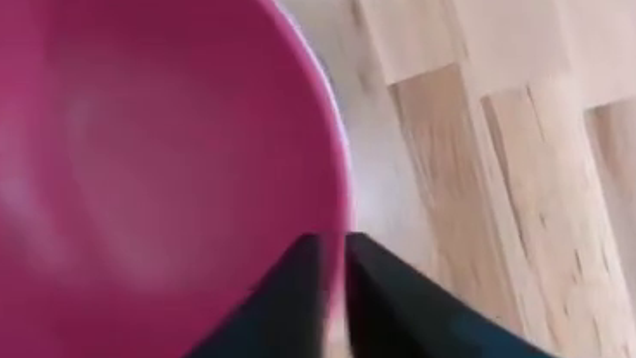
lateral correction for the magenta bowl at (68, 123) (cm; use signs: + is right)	-7.1
